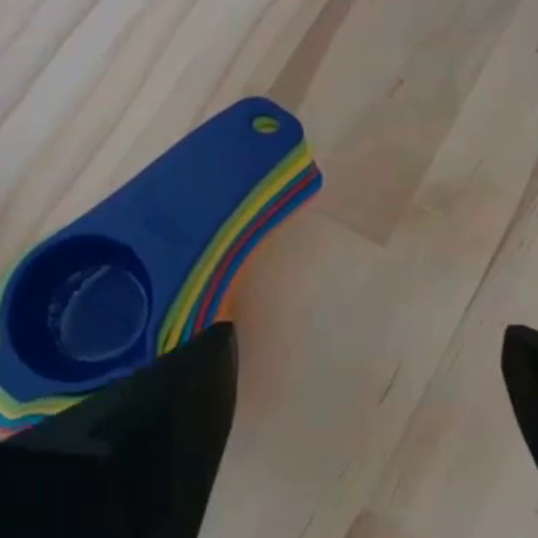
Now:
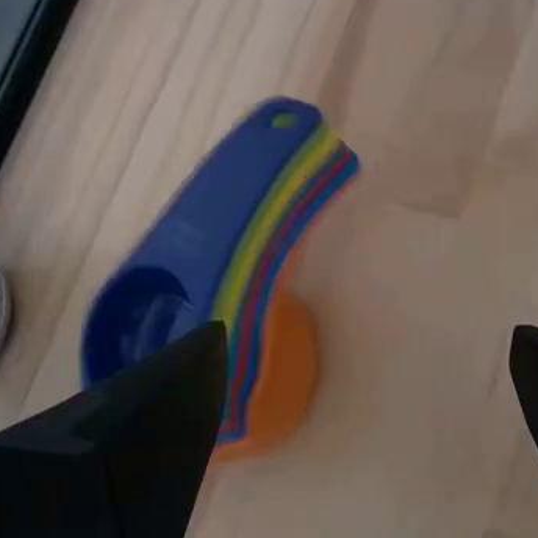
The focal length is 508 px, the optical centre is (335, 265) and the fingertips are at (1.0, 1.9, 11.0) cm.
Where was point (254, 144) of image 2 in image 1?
[233, 141]
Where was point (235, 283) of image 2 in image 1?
[201, 276]
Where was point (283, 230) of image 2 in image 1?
[249, 234]
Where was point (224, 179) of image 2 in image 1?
[200, 167]
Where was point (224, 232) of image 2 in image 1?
[197, 222]
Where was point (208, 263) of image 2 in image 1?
[181, 250]
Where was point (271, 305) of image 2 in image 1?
[224, 300]
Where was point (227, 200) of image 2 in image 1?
[203, 191]
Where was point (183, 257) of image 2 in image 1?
[149, 237]
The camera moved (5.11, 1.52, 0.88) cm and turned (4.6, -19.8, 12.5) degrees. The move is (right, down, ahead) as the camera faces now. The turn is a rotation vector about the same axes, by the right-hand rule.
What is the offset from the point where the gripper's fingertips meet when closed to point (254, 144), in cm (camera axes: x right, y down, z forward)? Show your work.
Same point in image 1: (233, 141)
Lens distortion: small
Corrected for the turn = (233, 141) rotated by (-4.6, 19.8, -12.5) degrees = (390, 190)
Parallax in x = 390 - 254 = 136 px
Pixels from centre = 390 - 335 = 55 px
Depth = (focal length · move right - pixels from centre · move ahead) / parallax = (508 · 5.11 - 55 · 0.88) / 136 = (2595.88 - 48.4) / 136 = 2547.48 / 136 = 18.7 cm
Right of the camera = (x - centre x) · depth / focal length = (254 - 335) · 18.7 / 508 = -3.0 cm
Down from the camera = (y - centre y) · depth / focal length = (144 - 265) · 18.7 / 508 = -4.5 cm
From the fingertips = (right, down, depth) - fingertips = (-3.0, -4.5, 18.7) - (1.0, 1.9, 11.0) = (-4.0, -6.4, 7.7) cm
Between the fingers? no
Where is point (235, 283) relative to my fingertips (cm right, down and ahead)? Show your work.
Same point in image 1: (201, 276)
Lens distortion: small
Corrected for the turn = (201, 276) rotated by (-4.6, 19.8, -12.5) degrees = (388, 325)
Parallax in x = 388 - 235 = 153 px
Pixels from centre = 388 - 335 = 53 px
Depth = (focal length · move right - pixels from centre · move ahead) / parallax = (508 · 5.11 - 53 · 0.88) / 153 = (2595.88 - 46.64) / 153 = 2549.24 / 153 = 16.7 cm
Right of the camera = (x - centre x) · depth / focal length = (235 - 335) · 16.7 / 508 = -3.3 cm
Down from the camera = (y - centre y) · depth / focal length = (283 - 265) · 16.7 / 508 = 0.6 cm
From the fingertips = (right, down, depth) - fingertips = (-3.3, 0.6, 16.7) - (1.0, 1.9, 11.0) = (-4.3, -1.3, 5.7) cm
Between the fingers? no
